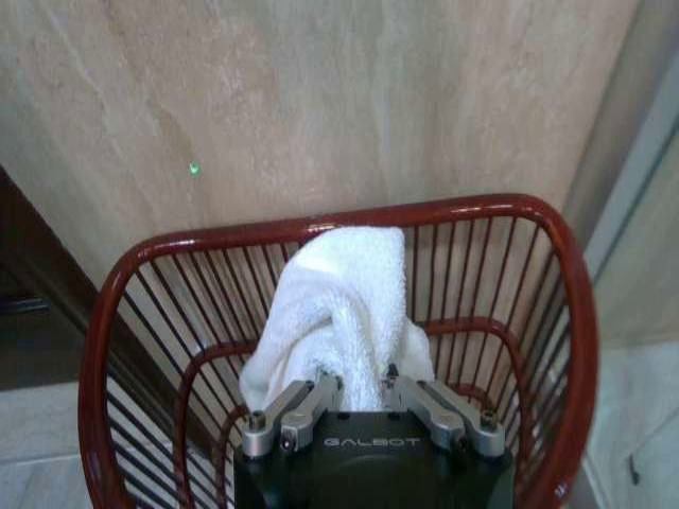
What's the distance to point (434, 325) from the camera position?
34 cm
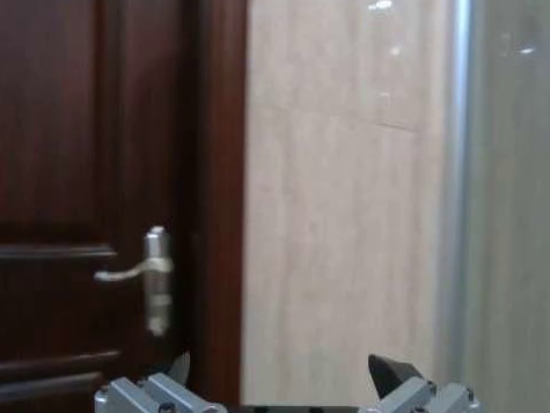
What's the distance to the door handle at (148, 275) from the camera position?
64 cm
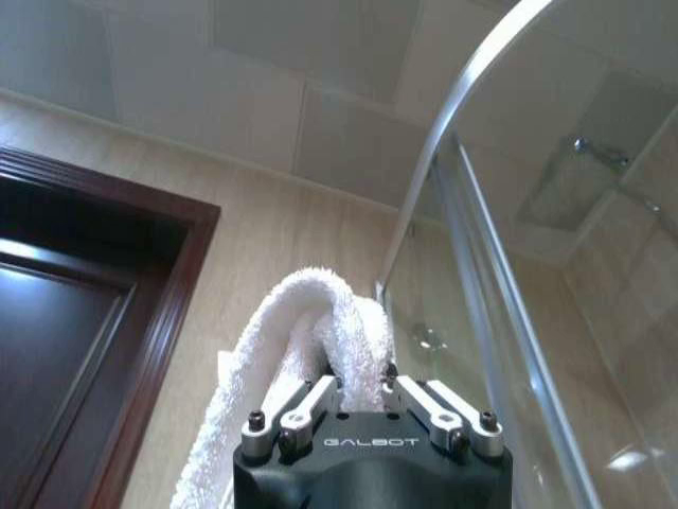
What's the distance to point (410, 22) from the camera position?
101 cm
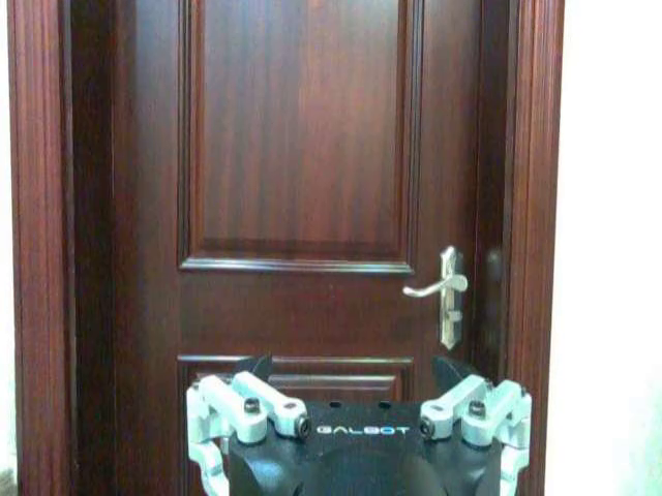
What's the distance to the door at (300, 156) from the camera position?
62 cm
